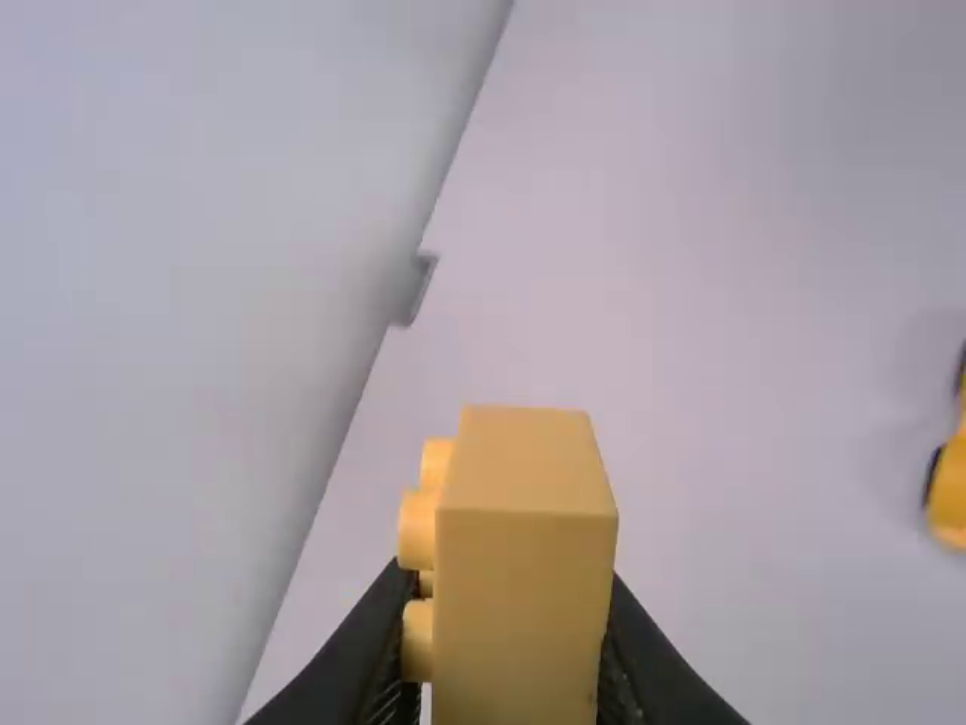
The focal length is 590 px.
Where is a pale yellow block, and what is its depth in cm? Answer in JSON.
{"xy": [529, 512], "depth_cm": 6.6}
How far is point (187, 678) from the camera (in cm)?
46.5
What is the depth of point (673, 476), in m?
0.307
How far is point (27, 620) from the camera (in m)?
0.380
